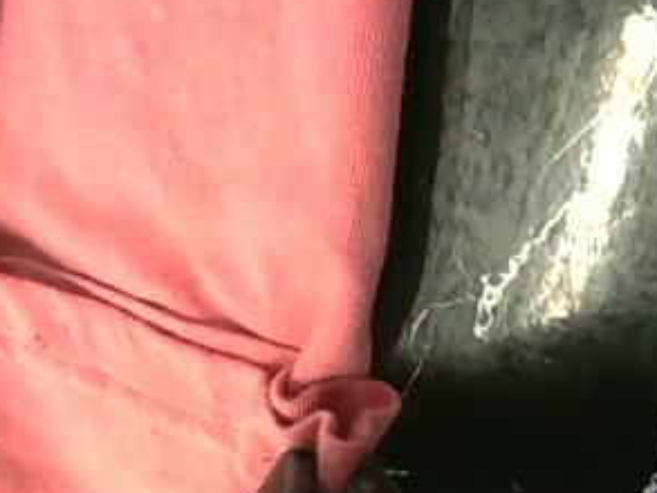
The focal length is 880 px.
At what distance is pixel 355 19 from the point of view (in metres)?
0.12

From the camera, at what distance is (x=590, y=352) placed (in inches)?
4.55

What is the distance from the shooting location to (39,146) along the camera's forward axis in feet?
0.58

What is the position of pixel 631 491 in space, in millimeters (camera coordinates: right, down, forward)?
(41, 33, 116)

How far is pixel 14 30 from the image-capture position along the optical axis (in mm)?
175

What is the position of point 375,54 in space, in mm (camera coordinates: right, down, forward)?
(6, -25, 119)

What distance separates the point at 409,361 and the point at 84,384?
0.07 metres

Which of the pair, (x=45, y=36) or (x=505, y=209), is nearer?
(x=505, y=209)

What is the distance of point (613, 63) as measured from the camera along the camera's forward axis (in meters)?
0.10

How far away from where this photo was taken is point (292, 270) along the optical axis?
0.14 m

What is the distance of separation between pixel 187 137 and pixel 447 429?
6.4cm

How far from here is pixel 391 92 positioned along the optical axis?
12.1 centimetres

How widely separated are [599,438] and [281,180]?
2.39 inches

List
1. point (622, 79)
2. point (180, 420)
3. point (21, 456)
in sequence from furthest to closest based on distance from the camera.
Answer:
1. point (21, 456)
2. point (180, 420)
3. point (622, 79)

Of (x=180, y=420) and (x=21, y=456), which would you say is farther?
(x=21, y=456)

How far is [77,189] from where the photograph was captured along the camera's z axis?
171mm

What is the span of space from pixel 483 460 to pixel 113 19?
96 millimetres

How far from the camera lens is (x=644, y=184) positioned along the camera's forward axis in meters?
0.11

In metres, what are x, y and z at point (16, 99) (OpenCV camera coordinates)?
(-0.062, -0.029, 0.179)

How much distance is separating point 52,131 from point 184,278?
4.2 cm

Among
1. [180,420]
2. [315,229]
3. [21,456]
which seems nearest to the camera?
[315,229]

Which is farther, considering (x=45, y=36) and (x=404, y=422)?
(x=45, y=36)

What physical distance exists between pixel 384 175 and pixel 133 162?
5.5cm
